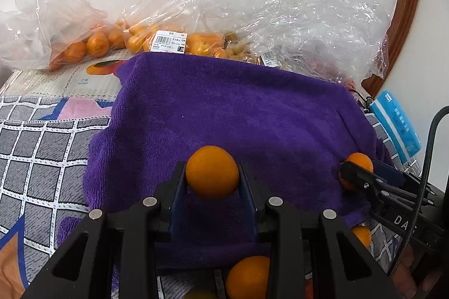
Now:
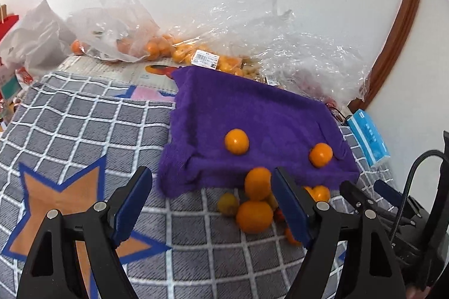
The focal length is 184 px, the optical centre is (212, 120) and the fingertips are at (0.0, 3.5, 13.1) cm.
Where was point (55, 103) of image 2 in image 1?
out of view
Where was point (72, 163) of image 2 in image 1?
out of view
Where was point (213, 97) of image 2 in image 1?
[177, 97]
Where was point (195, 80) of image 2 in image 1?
[145, 73]
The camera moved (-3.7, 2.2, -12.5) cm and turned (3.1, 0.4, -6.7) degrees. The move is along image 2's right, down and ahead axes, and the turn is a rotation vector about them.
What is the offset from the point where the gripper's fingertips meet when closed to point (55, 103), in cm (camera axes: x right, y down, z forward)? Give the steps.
Match in image 1: out of view, so can't triangulate
Estimated depth ≈ 20.3 cm
Right of the camera ≈ -24.0 cm
Down from the camera ≈ -2.6 cm
Offset = (right, down, depth) − fingertips = (-24.0, -2.6, 20.3) − (0.0, 3.5, 13.1) = (-24.0, -6.1, 7.2) cm
Would closing now pinch that exact spot? no
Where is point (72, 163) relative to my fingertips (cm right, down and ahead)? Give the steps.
Match in image 1: out of view, so can't triangulate
Estimated depth ≈ 16.5 cm
Right of the camera ≈ -16.4 cm
Down from the camera ≈ 5.0 cm
Offset = (right, down, depth) − fingertips = (-16.4, 5.0, 16.5) − (0.0, 3.5, 13.1) = (-16.4, 1.5, 3.4) cm
Would closing now pinch that exact spot? no
